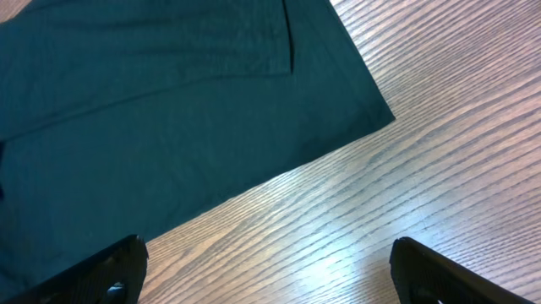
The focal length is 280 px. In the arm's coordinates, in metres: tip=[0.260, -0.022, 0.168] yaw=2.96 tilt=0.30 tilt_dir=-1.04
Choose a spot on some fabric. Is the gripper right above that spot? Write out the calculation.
Fabric: at (173, 98)
Spot straight below the gripper: (305, 150)
Gap right in the picture ≈ -0.140 m
Gap up in the picture ≈ 0.049 m
Picture right, in the arm's axes = (cos(yaw), sin(yaw)) = (cos(2.96), sin(2.96)) = (-0.984, 0.181)
Picture up, in the arm's axes = (-sin(yaw), cos(yaw)) = (-0.181, -0.984)
Move = gap right × picture right + gap up × picture up = -0.140 × (-0.984, 0.181) + 0.049 × (-0.181, -0.984) = (0.129, -0.074) m
Goal = tip + move = (0.260, -0.022) + (0.129, -0.074) = (0.389, -0.096) m
Distance to move = √(0.129² + (-0.074)²) = 0.149 m
Lined up (within 0.02 m)? 0.149 ≥ 0.02, so no
